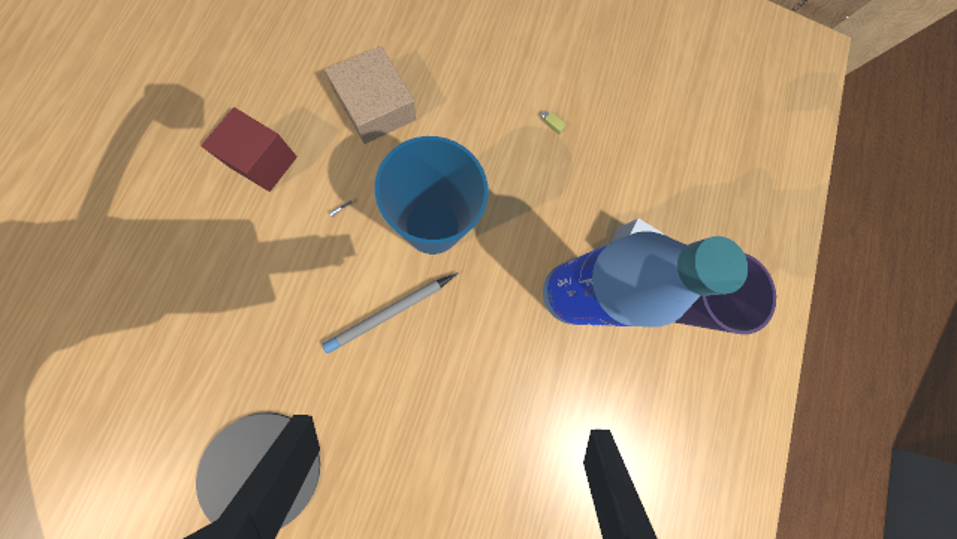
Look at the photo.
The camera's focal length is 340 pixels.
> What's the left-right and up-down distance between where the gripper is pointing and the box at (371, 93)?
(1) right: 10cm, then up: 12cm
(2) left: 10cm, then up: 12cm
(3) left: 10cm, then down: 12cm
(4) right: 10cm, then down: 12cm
2
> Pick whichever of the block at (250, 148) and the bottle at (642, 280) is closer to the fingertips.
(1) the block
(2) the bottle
2
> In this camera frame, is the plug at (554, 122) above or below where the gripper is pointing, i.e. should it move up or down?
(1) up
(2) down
1
